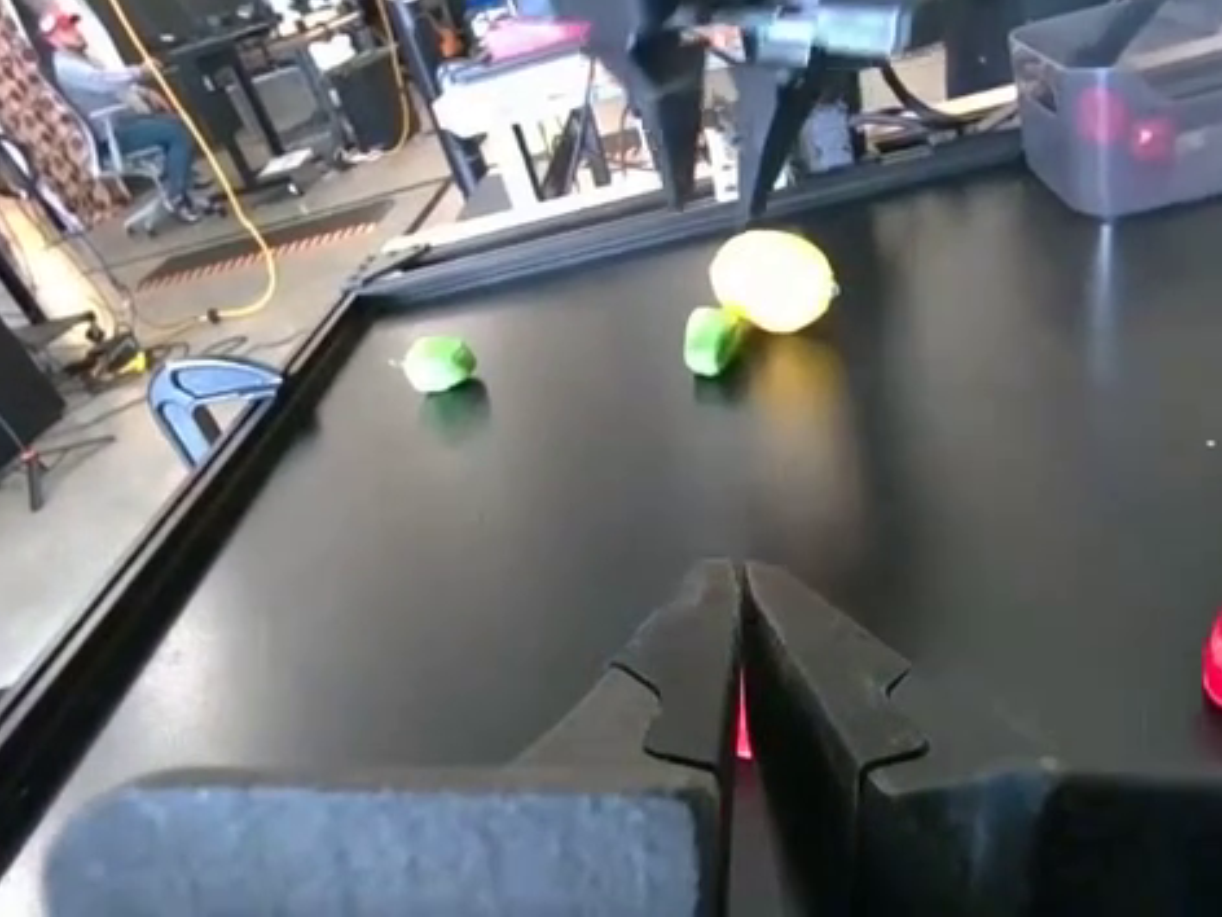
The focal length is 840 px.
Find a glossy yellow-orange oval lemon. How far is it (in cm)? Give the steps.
Pixel: (770, 270)
Edge pixels: (723, 247), (825, 309)
Size in the image = sqrt((825 - 723)^2 + (309 - 247)^2) = 119 px
True size: about 6.2 cm
Distance = focal length * true size / size in the image = 840 * 6.2 / 119 = 43.8 cm
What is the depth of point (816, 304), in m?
0.422
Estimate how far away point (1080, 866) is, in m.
0.036
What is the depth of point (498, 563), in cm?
34.5
